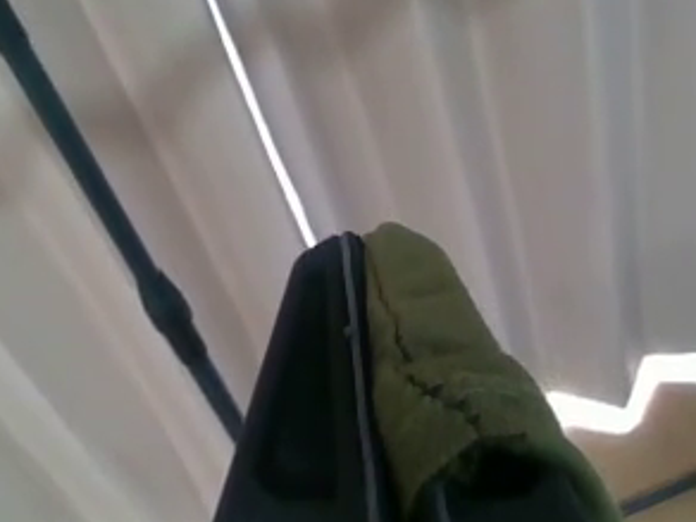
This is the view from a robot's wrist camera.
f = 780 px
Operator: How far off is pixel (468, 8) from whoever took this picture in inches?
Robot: 33.6in
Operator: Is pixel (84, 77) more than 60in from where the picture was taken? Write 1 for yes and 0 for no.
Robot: 0
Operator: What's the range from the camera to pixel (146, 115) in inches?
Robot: 32.6in
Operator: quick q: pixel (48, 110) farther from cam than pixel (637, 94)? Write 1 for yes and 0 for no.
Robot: 0
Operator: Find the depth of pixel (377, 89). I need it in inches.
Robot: 34.5in
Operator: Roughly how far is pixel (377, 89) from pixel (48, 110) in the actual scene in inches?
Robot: 17.0in
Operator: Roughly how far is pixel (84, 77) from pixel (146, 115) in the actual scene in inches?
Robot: 3.1in
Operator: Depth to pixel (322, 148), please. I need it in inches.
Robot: 35.3in
